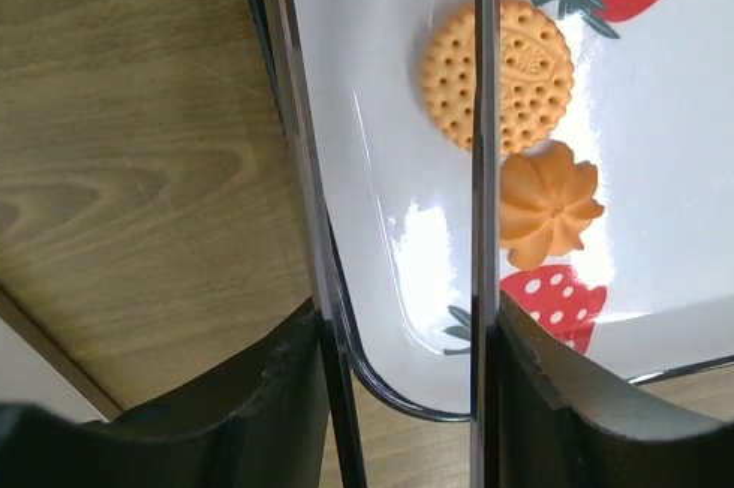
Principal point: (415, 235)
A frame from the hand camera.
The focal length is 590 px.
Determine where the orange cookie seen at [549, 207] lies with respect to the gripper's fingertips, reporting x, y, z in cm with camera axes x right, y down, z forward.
4.7, -2.7, 4.8
